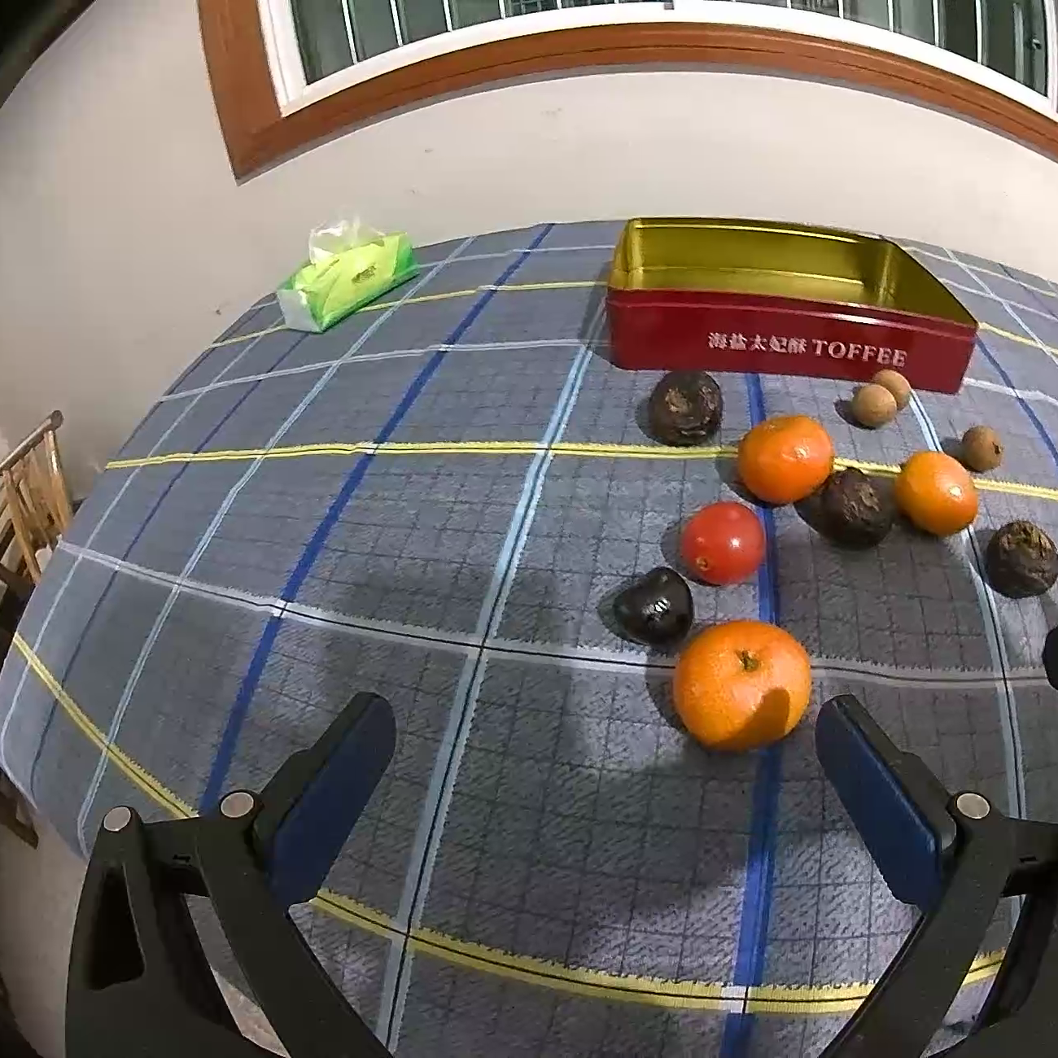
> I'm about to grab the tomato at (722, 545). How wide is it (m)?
0.031 meters
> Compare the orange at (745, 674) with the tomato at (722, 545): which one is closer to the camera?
the orange
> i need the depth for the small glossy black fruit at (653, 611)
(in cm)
16.3 centimeters
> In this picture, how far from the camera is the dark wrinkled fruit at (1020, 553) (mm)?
158 millimeters
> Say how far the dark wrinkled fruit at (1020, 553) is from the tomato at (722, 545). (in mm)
135 millimeters
